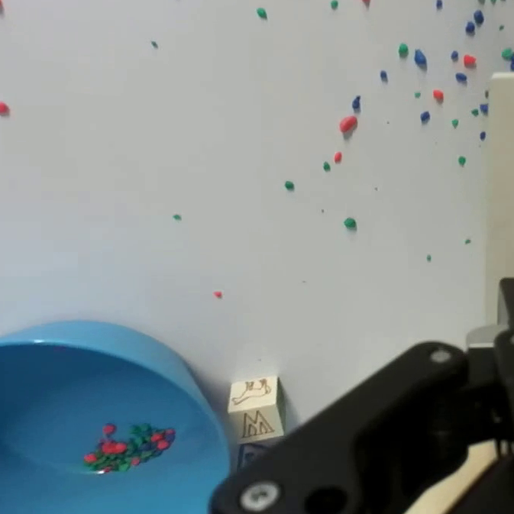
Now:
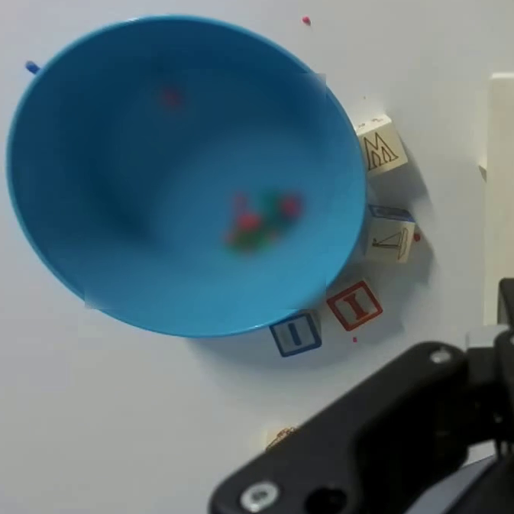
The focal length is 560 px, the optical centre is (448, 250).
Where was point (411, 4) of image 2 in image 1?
[325, 297]
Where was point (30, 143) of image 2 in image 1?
out of view
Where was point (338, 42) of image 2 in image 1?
[245, 315]
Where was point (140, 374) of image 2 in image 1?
out of view
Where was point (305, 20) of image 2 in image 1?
[216, 294]
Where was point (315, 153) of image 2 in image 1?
[193, 404]
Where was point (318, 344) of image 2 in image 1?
out of view
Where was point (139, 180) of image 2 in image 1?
[1, 401]
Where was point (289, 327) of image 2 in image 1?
out of view
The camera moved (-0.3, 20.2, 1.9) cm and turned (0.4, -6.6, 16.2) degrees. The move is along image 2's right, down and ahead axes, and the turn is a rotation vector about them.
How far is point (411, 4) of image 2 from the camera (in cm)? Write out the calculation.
In image 1: (325, 297)
Lens distortion: small
With the camera's turn undone = (325, 297) rotated by (-0.4, 6.6, -16.2) degrees = (408, 323)
Disparity in y = 323 - 4 = 319 px
Pixels from centre = 323 - 250 = 73 px
Depth = (focal length × move down - pixels from centre × move ahead) / disparity = (560 × 20.2 - 73 × 1.9) / 319 = (11312 - 138.7) / 319 = 11173.3 / 319 = 35.0 cm
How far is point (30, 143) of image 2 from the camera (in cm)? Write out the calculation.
In image 1: out of view, so can't triangulate
Depth ≈ 27.6 cm
